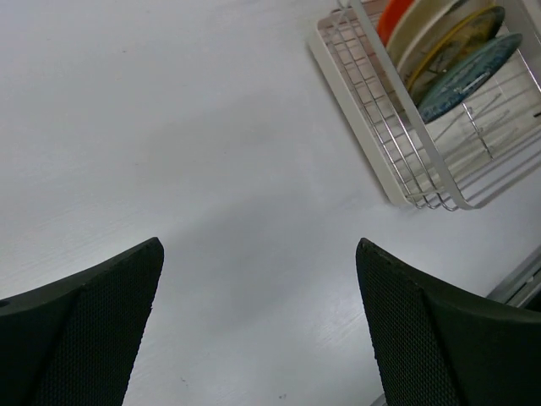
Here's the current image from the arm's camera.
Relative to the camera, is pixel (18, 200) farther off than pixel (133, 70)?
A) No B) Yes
A)
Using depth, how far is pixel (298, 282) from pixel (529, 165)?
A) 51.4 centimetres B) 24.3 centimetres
A)
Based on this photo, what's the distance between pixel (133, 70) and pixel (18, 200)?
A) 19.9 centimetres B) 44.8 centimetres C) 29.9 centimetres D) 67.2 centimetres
A)
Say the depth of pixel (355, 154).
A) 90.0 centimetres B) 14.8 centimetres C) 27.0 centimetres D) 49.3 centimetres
D)
